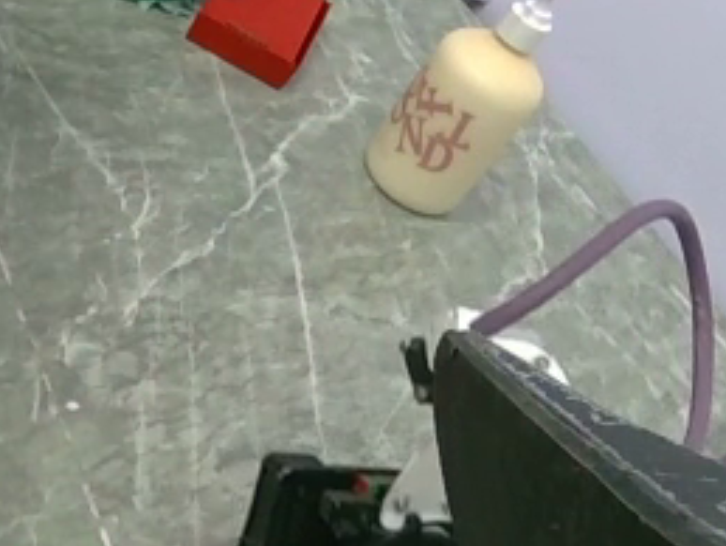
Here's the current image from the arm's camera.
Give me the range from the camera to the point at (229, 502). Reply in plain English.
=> 53cm or so.
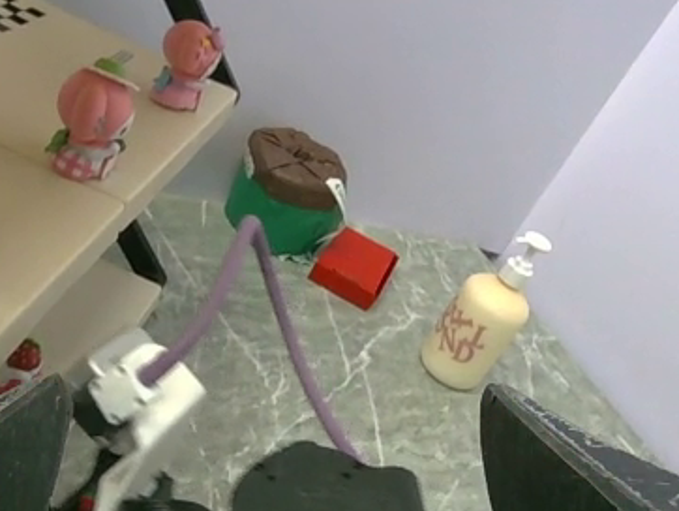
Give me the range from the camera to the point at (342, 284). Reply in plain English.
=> 87cm or so.
